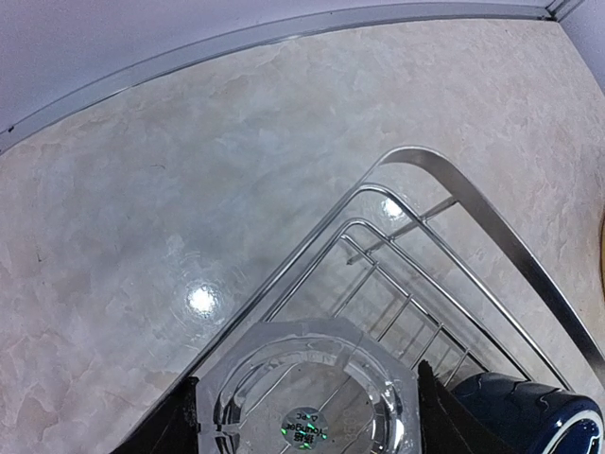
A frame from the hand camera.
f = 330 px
Work out how far the surface at 109,150 is from the camera's viewpoint. Answer in a sentence.
It's about 7.7 in away.
5 in — is the surface at 589,168 closer than that to the camera?
no
Give me the range from the camera to the surface at 230,217. Tell me briefly.
Approximately 8.0 in.
Check whether the surface at 583,205 lies at a greater depth than the surface at 491,267.
yes
Distance between the surface at 109,150 and the surface at 583,205 please
Tell me briefly.
17.6 in
